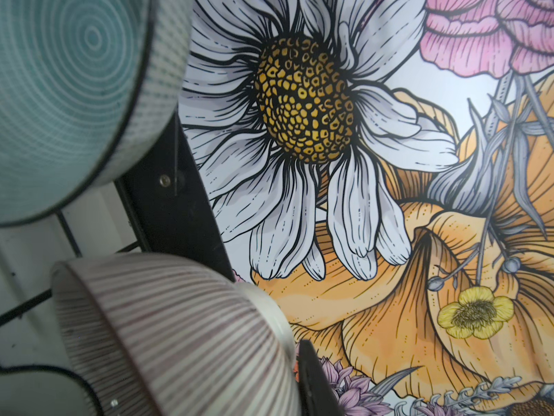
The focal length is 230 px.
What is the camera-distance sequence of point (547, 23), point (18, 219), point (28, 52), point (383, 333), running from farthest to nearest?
point (383, 333)
point (547, 23)
point (28, 52)
point (18, 219)

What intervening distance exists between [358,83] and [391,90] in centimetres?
2.7

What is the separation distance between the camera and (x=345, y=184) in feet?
0.710

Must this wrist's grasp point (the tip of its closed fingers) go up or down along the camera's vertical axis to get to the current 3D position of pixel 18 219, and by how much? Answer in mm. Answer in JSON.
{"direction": "up", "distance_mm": 53}

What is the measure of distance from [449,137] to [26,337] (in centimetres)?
27.4

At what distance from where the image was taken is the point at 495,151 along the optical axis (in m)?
0.190

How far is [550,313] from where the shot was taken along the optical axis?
0.211 metres

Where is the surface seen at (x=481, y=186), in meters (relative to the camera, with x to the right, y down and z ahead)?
(0.175, -0.017, 0.197)

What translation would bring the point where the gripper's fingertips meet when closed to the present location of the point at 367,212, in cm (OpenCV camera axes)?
(8.5, -5.1, 12.7)

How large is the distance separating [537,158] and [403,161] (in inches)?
3.97

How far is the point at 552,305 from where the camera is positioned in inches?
8.24

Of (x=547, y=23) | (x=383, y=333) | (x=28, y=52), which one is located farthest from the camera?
(x=383, y=333)

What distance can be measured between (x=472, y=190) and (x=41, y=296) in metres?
0.283

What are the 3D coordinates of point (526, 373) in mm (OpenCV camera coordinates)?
(261, 161, 229)

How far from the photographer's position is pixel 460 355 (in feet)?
0.776

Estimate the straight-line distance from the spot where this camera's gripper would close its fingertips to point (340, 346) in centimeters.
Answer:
20.7

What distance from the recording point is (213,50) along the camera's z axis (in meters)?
0.211

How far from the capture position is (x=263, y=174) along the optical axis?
0.229 meters

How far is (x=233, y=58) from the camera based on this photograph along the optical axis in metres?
0.209

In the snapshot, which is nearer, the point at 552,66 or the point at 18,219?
the point at 18,219

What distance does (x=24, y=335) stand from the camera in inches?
3.11

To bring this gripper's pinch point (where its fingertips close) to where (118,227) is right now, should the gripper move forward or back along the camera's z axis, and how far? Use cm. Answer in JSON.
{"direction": "forward", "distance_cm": 3.2}

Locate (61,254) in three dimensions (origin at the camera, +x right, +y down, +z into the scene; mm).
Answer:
(-88, 18, 96)

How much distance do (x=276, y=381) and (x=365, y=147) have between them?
189 millimetres

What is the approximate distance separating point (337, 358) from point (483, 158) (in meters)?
0.239

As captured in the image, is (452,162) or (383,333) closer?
(452,162)

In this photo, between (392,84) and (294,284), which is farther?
(294,284)
